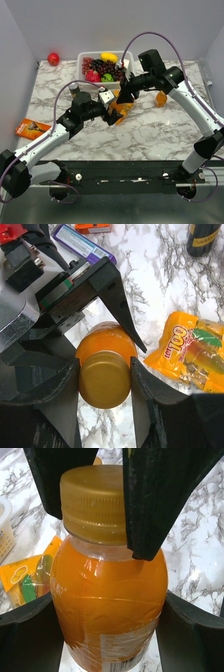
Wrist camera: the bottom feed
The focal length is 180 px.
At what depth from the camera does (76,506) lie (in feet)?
0.204

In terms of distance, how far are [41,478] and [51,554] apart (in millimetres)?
279

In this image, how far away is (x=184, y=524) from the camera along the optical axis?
1.446ft

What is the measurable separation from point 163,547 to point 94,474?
1.199 feet

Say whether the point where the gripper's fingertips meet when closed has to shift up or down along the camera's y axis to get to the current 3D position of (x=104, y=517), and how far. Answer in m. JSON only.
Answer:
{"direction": "up", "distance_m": 0.034}

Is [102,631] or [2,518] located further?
[2,518]

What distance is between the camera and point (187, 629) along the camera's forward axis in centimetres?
6.8

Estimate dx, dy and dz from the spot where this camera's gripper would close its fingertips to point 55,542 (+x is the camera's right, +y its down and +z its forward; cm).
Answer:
(-10.8, -5.5, 20.5)

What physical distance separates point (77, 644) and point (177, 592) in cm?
30.7

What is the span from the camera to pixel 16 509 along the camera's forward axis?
47.8 centimetres

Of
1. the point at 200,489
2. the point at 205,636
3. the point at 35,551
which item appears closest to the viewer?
the point at 205,636

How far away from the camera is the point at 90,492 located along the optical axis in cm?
5.8

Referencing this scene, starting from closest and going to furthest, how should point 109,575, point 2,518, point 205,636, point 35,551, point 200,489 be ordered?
1. point 205,636
2. point 109,575
3. point 2,518
4. point 35,551
5. point 200,489

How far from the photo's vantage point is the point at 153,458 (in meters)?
0.041

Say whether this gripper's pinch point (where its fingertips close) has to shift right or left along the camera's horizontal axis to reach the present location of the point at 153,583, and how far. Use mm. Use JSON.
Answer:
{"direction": "right", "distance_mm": 19}

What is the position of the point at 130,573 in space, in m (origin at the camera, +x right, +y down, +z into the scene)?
(0.008, 0.005, 0.075)

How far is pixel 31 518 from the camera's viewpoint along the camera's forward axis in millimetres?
463

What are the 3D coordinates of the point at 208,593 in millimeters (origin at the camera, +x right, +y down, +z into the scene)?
(196, 69, 360)

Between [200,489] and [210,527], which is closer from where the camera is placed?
[210,527]

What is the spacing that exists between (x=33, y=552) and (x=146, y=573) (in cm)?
39.0

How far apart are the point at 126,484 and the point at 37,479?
0.132 ft

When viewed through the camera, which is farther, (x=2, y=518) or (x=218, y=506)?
(x=218, y=506)

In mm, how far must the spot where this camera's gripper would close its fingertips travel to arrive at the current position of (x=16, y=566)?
240

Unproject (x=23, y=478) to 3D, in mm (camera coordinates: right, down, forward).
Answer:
(-254, -233, 531)

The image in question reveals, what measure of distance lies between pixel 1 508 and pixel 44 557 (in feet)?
0.445

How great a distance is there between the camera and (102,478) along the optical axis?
0.214 feet

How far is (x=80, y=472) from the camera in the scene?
7.2 centimetres
